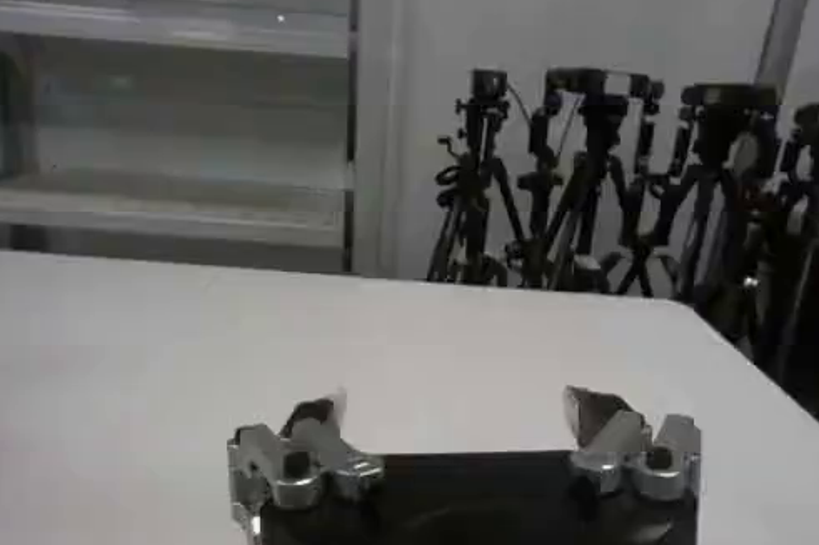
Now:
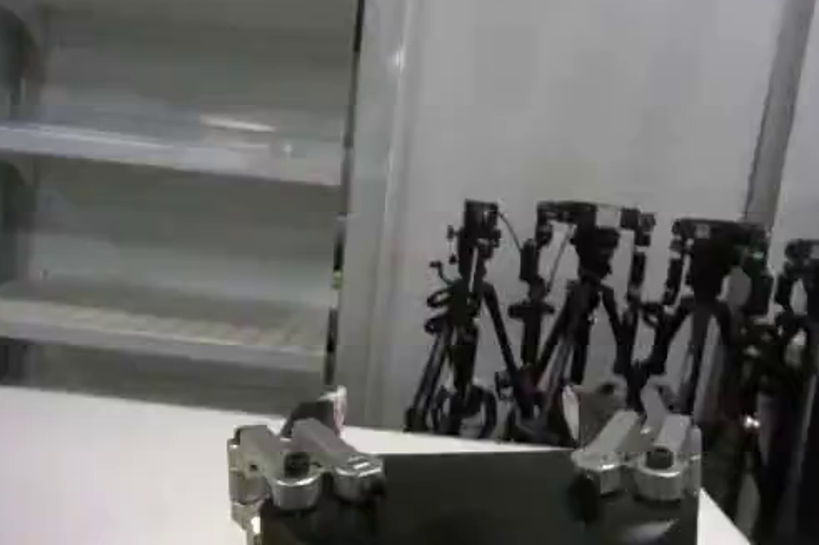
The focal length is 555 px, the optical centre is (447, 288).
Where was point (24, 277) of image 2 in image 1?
[34, 170]
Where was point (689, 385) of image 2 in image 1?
[693, 250]
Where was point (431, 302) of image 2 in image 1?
[440, 179]
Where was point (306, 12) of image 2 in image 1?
out of view
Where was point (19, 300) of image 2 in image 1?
[36, 191]
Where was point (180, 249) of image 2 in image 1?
[186, 135]
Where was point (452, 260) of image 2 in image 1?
[461, 134]
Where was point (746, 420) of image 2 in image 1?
[746, 280]
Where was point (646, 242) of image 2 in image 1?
[655, 111]
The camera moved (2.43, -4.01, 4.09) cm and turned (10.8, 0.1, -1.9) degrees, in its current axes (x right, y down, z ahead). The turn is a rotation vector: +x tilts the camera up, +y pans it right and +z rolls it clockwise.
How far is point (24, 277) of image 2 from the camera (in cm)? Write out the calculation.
In image 1: (34, 170)
Lens distortion: small
Corrected for the turn = (34, 170) rotated by (-10.8, -0.1, 1.9) degrees = (45, 263)
Disparity in x = 45 - 24 = 21 px
Pixels from centre = 45 - 447 = -402 px
Depth = (focal length * move right - pixels from centre * move ahead) / disparity = (555 * 2.43 - (-402) * 4.09) / 21 = (1348.65 - (-1644.18)) / 21 = 2992.83 / 21 = 142.5 cm
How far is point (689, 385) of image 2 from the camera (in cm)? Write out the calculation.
In image 1: (693, 250)
Lens distortion: small
Corrected for the turn = (693, 250) rotated by (-10.8, -0.1, 1.9) degrees = (693, 363)
Disparity in y = 363 - 385 = -22 px
Pixels from centre = 363 - 288 = 75 px
Depth = (focal length * move down - pixels from centre * move ahead) / disparity = (555 * (-4.01) - 75 * 4.09) / (-22) = (-2225.55 - 306.75) / (-22) = -2532.3 / (-22) = 115.1 cm
